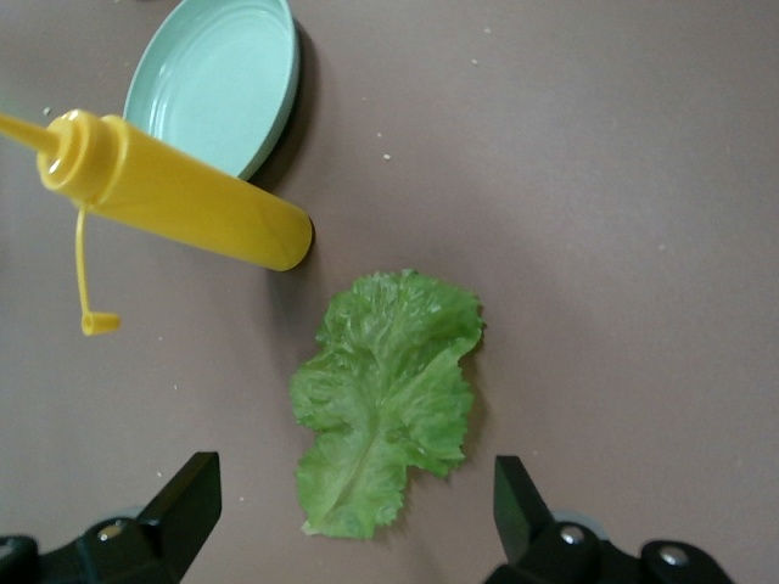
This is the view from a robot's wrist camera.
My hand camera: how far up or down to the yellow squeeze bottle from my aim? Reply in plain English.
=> In the tool frame, the up-or-down offset from the tool line to the yellow squeeze bottle is 0.106 m up.
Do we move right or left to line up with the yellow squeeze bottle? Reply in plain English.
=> The side of the gripper that the yellow squeeze bottle is on is the left.
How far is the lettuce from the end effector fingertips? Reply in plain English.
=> The lettuce sits 0.099 m from the gripper's fingertips.
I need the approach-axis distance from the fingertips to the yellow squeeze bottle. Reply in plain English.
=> In the pointing direction, the distance still to close between the jaws and the yellow squeeze bottle is 0.057 m.
